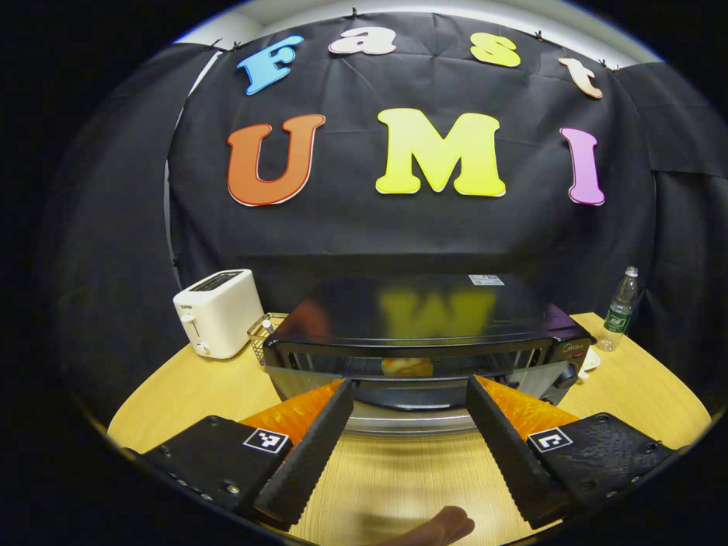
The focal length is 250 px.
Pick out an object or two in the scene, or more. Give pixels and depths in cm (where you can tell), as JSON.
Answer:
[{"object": "round bun", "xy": [406, 367]}, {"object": "water bottle", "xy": [620, 309]}, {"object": "wooden table", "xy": [175, 388]}, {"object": "small wire basket", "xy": [264, 330]}, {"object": "black electric oven", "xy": [423, 311], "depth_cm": 25.7}, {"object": "white toaster", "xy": [217, 312], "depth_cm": 42.8}]

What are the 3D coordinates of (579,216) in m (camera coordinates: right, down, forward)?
(0.602, -0.194, 0.492)

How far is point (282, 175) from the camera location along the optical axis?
601 millimetres

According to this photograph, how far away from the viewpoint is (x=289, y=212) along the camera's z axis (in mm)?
613

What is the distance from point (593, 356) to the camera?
30.0 cm

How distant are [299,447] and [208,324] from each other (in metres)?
0.445

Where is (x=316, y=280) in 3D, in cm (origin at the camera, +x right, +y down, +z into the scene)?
(-12.5, 2.2, 64.3)

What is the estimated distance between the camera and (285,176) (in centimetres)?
59.8

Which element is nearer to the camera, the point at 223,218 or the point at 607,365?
the point at 607,365

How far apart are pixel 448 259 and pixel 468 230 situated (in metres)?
0.099

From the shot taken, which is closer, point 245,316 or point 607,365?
point 607,365

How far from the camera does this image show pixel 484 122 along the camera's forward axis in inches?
19.59

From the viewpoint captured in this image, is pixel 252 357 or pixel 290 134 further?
pixel 290 134

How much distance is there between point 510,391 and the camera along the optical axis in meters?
0.103

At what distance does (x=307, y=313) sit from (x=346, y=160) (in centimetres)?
48.0

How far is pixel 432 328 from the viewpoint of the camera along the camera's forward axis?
21.9cm

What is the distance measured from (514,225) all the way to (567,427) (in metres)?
0.611

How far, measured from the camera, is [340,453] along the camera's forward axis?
0.791 ft
